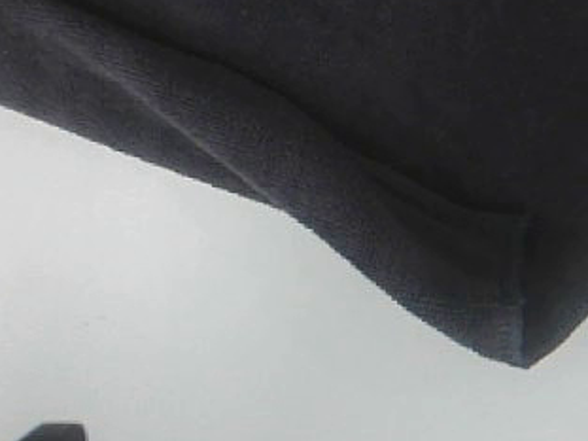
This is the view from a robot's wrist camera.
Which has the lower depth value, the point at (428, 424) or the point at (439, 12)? the point at (439, 12)
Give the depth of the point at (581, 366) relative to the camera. 291 mm
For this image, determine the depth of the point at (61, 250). 310 mm
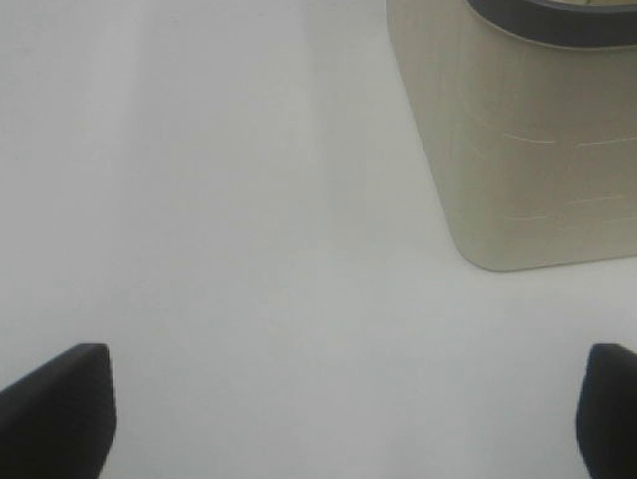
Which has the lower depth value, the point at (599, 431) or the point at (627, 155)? the point at (599, 431)
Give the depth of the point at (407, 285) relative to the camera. 416 mm
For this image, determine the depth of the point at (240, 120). 530 mm
